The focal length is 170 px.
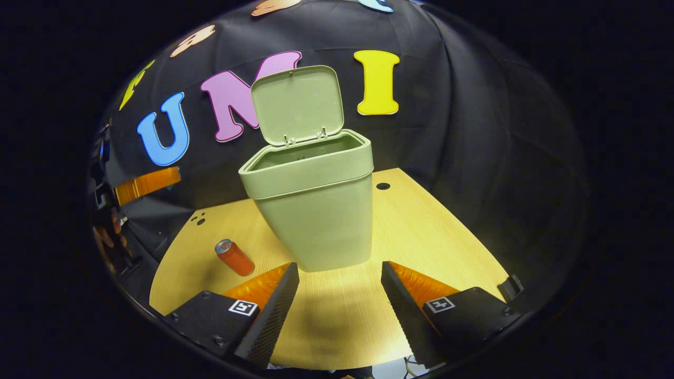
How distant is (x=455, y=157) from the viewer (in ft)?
1.996

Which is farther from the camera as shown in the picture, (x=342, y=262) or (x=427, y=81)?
(x=427, y=81)

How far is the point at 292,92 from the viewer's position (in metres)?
0.292

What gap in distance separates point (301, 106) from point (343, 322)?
0.505 metres

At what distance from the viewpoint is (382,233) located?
1.410 ft

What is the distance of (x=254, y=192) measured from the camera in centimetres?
21.7

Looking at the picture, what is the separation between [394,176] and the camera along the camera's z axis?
0.693 meters

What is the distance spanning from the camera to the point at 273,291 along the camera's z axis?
91mm

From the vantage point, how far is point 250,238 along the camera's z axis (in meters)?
0.489

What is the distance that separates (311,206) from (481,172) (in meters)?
0.715

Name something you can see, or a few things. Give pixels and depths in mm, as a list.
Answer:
- wooden table (421, 227): 420 mm
- orange pop can (234, 258): 310 mm

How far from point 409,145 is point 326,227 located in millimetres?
579

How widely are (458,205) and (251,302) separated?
88.3 centimetres

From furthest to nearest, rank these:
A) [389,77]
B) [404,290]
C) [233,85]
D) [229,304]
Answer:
[389,77] > [233,85] > [404,290] > [229,304]

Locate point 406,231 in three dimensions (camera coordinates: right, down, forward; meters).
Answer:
(0.186, 0.111, 0.418)

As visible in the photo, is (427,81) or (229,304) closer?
(229,304)

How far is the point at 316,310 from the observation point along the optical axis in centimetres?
25.9

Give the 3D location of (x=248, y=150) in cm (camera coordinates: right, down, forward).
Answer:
(-32.3, -18.4, 53.4)
